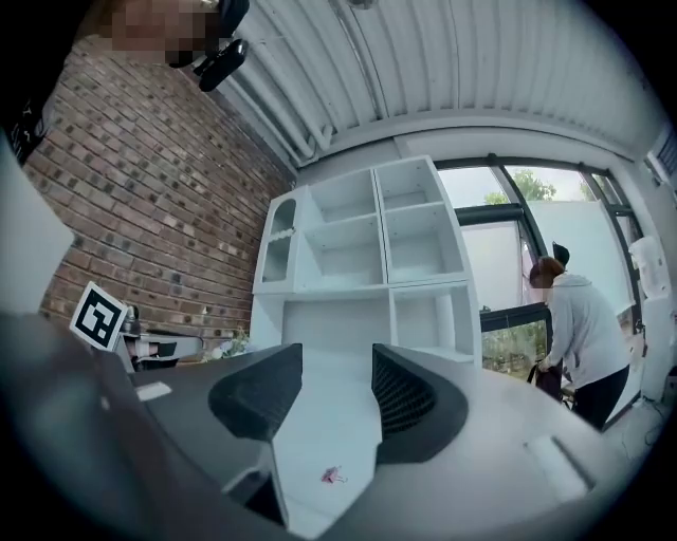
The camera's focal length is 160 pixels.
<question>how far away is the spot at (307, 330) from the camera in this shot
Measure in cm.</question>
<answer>94.9</answer>
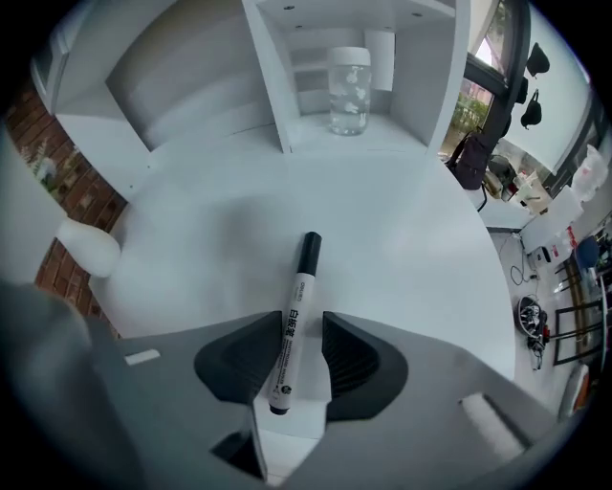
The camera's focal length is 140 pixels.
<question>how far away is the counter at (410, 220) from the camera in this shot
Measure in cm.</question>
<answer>13.0</answer>
